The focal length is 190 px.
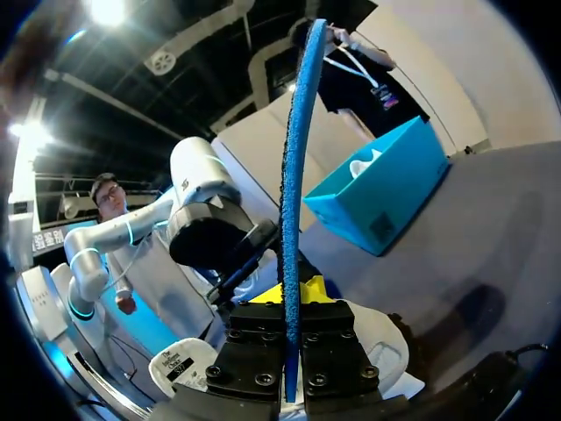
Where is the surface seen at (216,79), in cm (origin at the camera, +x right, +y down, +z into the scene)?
(-194.6, -347.6, 346.1)

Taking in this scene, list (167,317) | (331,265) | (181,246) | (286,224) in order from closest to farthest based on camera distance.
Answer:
(286,224)
(181,246)
(331,265)
(167,317)

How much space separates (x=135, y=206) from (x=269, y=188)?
6290 mm

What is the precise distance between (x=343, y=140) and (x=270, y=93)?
4.123m

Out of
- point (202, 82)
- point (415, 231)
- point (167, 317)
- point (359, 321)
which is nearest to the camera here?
point (359, 321)

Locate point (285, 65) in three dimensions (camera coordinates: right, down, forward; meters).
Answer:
(-0.235, -4.447, 4.127)

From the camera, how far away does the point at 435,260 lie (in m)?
0.196

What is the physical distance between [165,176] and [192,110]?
2.440 meters

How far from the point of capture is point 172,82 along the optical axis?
9.017 feet

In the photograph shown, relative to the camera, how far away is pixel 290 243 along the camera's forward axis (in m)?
0.074

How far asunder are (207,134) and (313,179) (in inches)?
184.90

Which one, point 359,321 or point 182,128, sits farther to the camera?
point 182,128

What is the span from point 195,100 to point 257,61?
1.956 metres

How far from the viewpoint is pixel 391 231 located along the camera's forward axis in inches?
12.08

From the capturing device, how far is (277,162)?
183.6cm

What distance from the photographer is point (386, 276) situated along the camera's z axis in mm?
255

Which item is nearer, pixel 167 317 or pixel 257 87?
pixel 167 317

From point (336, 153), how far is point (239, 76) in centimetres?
402.6

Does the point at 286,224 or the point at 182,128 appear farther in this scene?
the point at 182,128

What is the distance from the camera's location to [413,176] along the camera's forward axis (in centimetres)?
30.4

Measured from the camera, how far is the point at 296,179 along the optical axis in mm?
70

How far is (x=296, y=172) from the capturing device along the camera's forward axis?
70 millimetres

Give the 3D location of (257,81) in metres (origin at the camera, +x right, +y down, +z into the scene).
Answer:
(-1.027, -3.837, 4.178)
